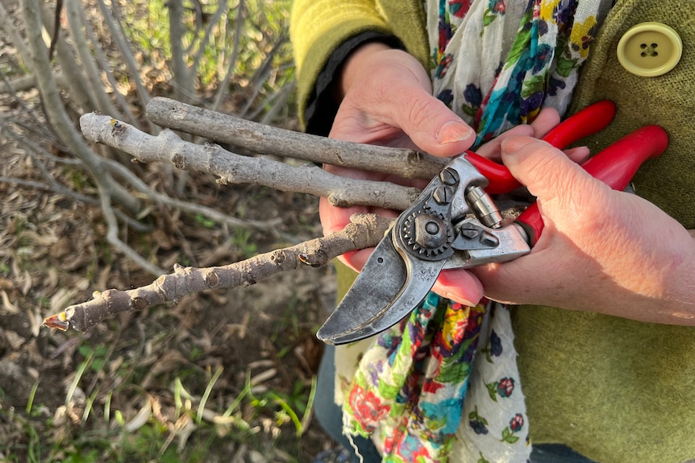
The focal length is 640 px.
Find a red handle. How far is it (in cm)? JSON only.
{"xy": [609, 167], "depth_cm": 33.0}
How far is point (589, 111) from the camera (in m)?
0.340
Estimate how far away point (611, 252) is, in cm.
30.8
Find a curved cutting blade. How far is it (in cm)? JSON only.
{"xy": [380, 295], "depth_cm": 32.5}
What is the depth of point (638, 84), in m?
0.319
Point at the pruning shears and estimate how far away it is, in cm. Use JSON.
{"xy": [469, 226], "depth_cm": 33.2}
